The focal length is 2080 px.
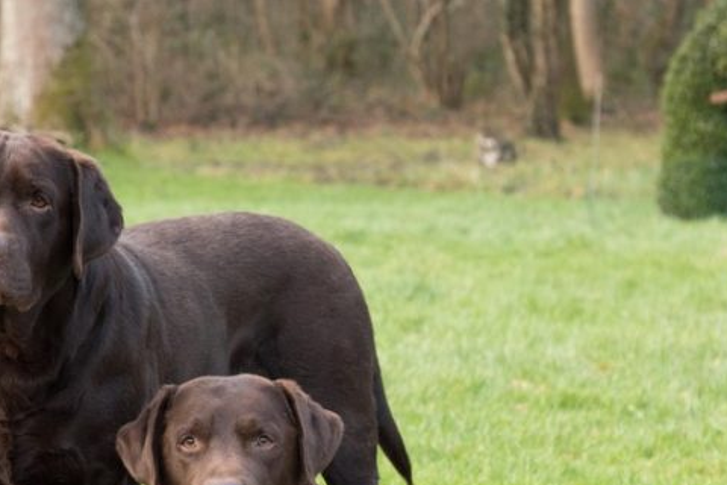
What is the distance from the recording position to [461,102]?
3625 cm

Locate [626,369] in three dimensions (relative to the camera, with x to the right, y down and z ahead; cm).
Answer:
(141, 68, 1110)

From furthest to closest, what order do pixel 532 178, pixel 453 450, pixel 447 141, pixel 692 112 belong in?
pixel 447 141, pixel 532 178, pixel 692 112, pixel 453 450

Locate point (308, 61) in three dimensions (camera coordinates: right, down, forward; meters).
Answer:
(-1.01, -3.30, 37.97)

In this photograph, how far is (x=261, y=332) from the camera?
6.35m

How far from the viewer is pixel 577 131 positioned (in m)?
32.0

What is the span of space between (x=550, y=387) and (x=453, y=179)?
1346 centimetres

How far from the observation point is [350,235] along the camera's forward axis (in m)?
16.7

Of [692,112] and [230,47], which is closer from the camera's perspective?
[692,112]

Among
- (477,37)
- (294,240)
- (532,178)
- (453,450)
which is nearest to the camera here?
(294,240)

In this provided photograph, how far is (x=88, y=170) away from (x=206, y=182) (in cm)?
1736

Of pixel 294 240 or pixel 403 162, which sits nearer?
pixel 294 240

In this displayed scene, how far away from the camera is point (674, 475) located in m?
8.53

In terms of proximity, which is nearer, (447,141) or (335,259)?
(335,259)

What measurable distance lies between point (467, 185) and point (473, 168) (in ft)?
5.05

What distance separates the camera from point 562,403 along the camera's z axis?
10.3 meters

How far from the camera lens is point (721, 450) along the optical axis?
29.9 feet

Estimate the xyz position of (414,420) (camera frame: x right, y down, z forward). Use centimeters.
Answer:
(24, 84, 978)

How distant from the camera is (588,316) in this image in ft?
42.7

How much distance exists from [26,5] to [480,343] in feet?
41.7

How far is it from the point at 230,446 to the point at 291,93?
2936 cm

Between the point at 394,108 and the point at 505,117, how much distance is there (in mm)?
2218

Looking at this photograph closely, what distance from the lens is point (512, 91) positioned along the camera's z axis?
35.4 m
